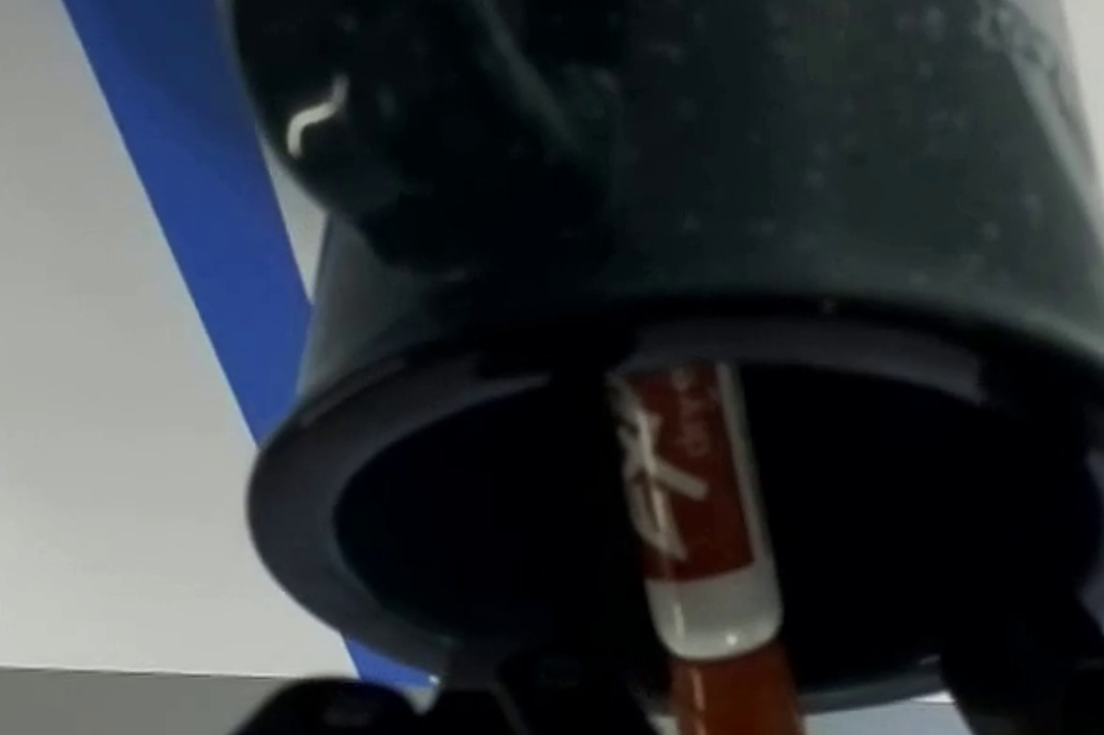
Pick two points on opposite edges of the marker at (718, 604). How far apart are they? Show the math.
Real size ≈ 1.6 cm
Edges: (653, 618), (779, 593)
Size in pixels = √((779 − 653)² + (618 − 593)²) = 128 px
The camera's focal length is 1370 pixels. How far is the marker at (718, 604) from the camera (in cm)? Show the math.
Depth = focal length × real size ÷ size in pixels = 1370 × 1.6 ÷ 128 = 17.1 cm
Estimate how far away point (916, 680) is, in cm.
18.0
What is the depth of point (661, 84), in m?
0.13
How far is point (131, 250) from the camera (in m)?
0.26
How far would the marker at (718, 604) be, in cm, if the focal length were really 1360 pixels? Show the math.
Depth = focal length × real size ÷ size in pixels = 1360 × 1.6 ÷ 128 = 17.0 cm
